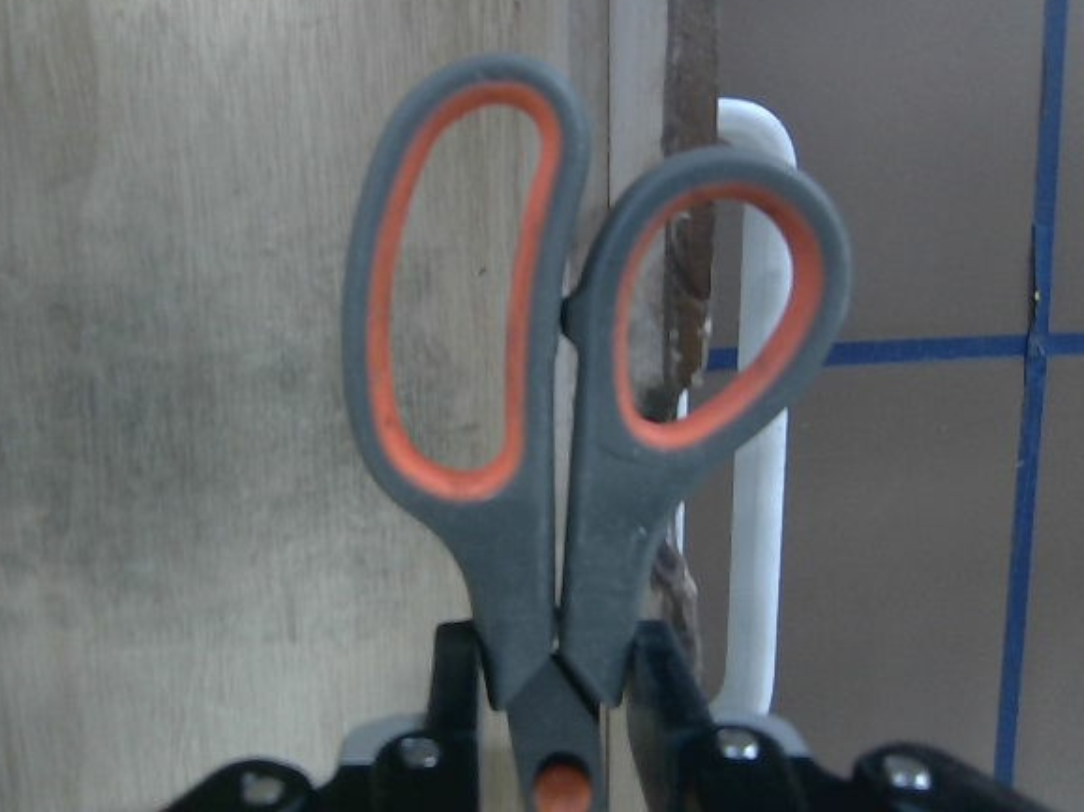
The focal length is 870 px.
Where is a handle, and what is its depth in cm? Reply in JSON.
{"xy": [490, 512], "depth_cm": 13.8}
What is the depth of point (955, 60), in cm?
34.8
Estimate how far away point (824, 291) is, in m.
0.14
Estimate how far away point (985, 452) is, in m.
0.38
